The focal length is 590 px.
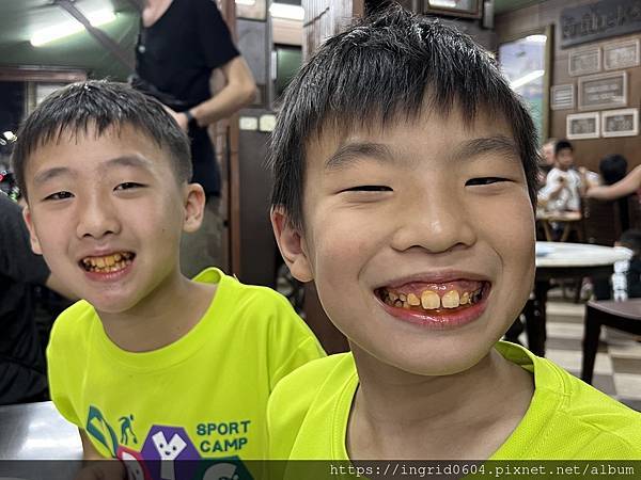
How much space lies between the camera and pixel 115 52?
3.00 feet

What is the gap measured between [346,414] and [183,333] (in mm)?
355

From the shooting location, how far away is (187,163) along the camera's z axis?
3.36 ft

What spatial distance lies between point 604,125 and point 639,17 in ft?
5.65

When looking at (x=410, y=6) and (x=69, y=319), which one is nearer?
(x=410, y=6)

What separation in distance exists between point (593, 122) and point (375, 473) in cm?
455

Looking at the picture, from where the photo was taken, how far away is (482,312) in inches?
22.7

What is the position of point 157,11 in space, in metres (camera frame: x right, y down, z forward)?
(-0.28, -0.39, 1.01)

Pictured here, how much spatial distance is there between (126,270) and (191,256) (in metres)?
0.32

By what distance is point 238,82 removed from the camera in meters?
1.17

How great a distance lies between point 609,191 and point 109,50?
2.62 m

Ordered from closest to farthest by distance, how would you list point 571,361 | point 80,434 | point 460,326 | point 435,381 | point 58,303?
point 460,326 < point 435,381 < point 80,434 < point 58,303 < point 571,361

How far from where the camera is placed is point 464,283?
1.87 ft

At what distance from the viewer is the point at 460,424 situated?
2.20ft

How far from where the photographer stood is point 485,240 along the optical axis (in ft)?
1.85

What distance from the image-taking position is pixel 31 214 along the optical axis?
881mm

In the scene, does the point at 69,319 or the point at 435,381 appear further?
the point at 69,319

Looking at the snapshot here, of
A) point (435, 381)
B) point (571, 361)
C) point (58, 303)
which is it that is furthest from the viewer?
point (571, 361)

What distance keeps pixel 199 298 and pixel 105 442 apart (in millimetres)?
283

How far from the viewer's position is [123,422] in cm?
98

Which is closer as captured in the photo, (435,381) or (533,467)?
(533,467)

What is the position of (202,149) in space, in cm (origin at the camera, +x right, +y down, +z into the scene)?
(-24, -18, 118)

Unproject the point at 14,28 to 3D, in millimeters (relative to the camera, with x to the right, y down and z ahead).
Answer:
(-418, -290, 811)
